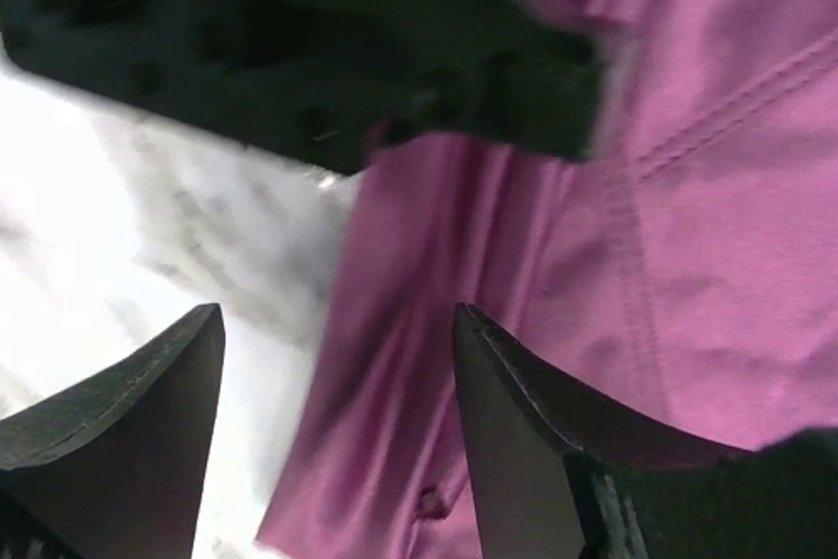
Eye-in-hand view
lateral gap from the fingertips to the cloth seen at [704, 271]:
Right by 8.6 centimetres
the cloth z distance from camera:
15.4 centimetres
